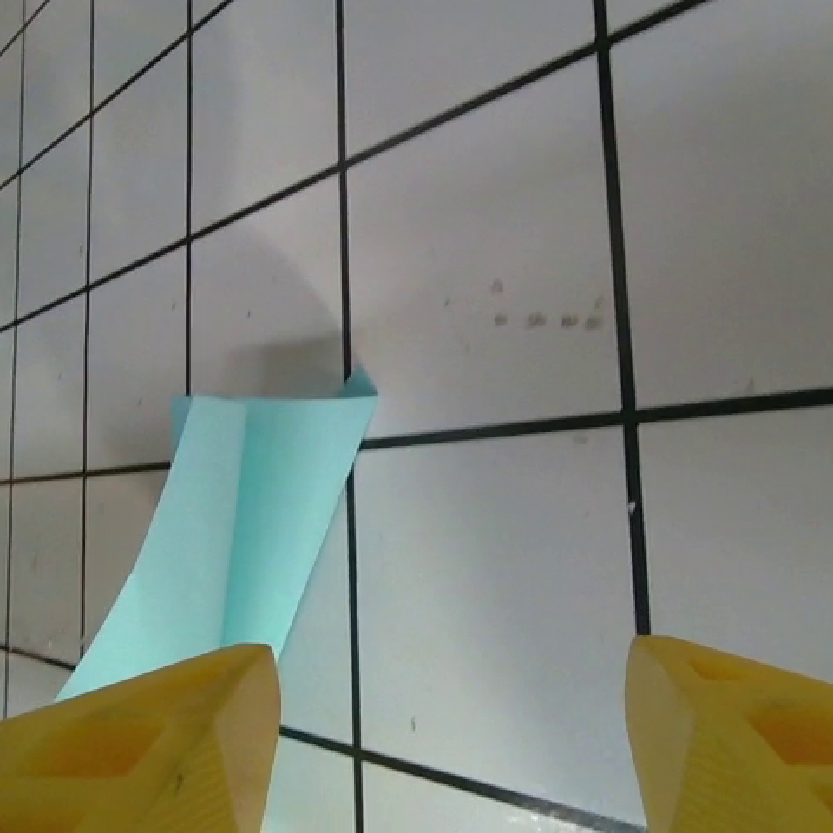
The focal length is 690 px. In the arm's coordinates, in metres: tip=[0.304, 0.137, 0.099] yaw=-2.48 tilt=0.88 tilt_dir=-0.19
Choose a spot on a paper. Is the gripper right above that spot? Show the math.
Paper: at (219, 577)
Going straight down, the gripper lands at: (680, 610)
Offset right in the image ~ -0.166 m
Offset up in the image ~ 0.003 m
Image right, in the arm's axes = (cos(yaw), sin(yaw)) = (cos(-2.48), sin(-2.48)) = (-0.789, -0.614)
Image up, in the arm's axes = (-sin(yaw), cos(yaw)) = (0.614, -0.789)
Move = offset right * image right + offset up * image up = -0.166 * (-0.789, -0.614) + 0.003 * (0.614, -0.789) = (0.133, 0.100) m
Target = tip + move = (0.304, 0.137) + (0.133, 0.100) = (0.437, 0.237) m
Length of the move = sqrt(0.133**2 + 0.100**2) = 0.166 m
Lined up (within 0.02 m)? 0.166 >= 0.02, so no
